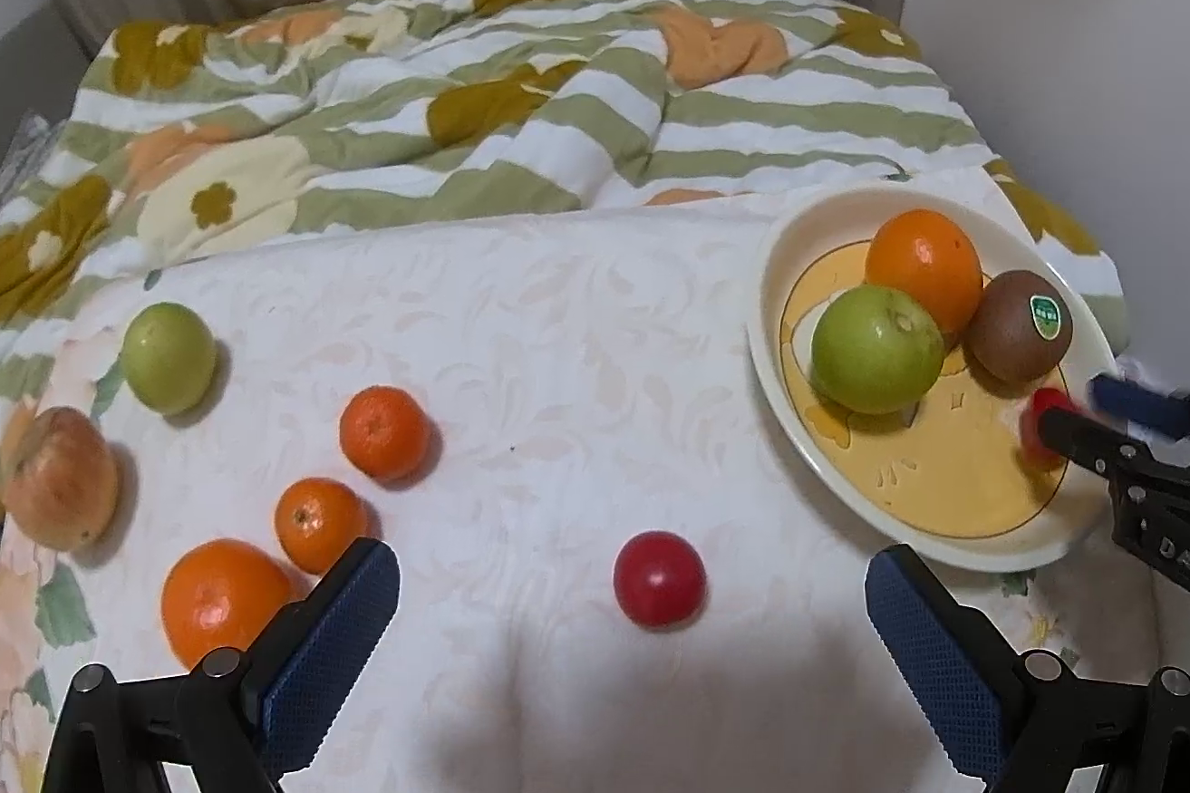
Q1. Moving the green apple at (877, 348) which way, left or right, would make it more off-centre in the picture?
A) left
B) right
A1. B)

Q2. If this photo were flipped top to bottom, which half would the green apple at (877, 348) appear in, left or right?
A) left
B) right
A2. B)

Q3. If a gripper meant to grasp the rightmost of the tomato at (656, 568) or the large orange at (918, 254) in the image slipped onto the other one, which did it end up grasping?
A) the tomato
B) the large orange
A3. A)

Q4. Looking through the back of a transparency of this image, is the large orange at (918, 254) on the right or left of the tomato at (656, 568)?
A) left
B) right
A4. A)

